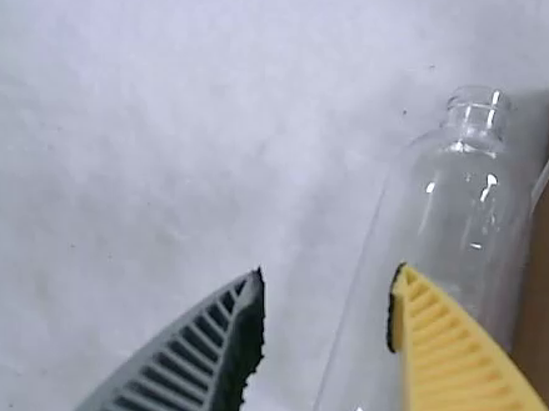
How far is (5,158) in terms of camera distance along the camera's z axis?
0.182 m

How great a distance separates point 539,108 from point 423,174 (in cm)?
5.1

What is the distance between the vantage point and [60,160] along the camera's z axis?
18.3cm

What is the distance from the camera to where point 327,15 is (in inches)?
7.86

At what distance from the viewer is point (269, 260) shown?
18.0 cm

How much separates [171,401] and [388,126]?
0.423 feet

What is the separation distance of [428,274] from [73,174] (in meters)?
0.117

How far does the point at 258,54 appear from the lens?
19.5 cm

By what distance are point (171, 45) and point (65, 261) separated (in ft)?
0.259

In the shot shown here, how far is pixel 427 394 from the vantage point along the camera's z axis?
93 mm

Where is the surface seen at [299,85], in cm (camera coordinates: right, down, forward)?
(0.9, -4.1, 19.3)

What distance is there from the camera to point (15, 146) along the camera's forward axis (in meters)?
0.183

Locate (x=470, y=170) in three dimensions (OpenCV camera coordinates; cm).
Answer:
(6.7, -1.2, 18.9)

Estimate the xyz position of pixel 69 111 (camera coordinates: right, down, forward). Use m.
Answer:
(-0.066, -0.030, 0.187)

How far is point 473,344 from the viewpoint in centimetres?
10.5

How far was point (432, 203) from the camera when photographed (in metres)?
0.186

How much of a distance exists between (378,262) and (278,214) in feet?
0.119
